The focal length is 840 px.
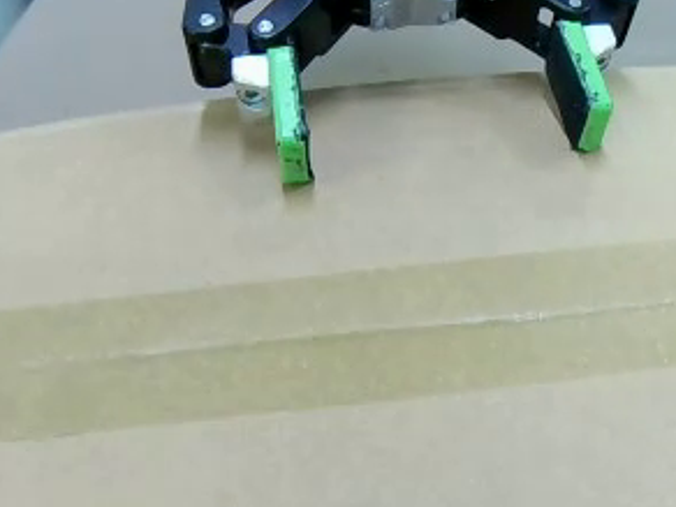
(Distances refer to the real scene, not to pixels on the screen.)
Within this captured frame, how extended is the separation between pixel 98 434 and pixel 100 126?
141 mm

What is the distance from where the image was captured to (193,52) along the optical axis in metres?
0.26

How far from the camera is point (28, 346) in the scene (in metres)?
0.21

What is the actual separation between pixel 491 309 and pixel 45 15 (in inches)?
23.94

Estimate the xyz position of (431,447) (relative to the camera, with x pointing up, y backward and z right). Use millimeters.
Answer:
(-41, -172, 19)

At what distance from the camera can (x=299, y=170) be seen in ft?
0.81

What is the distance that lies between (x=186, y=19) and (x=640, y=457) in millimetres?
185

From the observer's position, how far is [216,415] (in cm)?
18.6

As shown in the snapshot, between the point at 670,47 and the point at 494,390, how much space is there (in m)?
0.43

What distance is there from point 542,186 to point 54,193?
0.15 m

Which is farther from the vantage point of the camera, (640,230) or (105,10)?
(105,10)

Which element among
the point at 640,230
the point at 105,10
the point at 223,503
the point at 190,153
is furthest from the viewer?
the point at 105,10

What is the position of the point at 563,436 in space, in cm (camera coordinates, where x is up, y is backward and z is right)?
(-3.8, -17.1, 4.8)

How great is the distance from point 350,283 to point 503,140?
0.263ft

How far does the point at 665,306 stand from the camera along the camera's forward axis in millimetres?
198

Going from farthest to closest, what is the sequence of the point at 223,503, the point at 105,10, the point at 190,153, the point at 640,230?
the point at 105,10, the point at 190,153, the point at 640,230, the point at 223,503

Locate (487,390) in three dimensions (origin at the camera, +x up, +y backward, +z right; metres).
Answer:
(-0.030, -0.184, 0.033)

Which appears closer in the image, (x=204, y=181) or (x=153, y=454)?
(x=153, y=454)

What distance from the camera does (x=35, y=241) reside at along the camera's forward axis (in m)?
0.24

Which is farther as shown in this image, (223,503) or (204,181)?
(204,181)

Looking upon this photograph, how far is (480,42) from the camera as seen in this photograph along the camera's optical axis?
0.55 metres

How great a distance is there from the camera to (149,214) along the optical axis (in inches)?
9.76

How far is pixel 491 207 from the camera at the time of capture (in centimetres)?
23.4
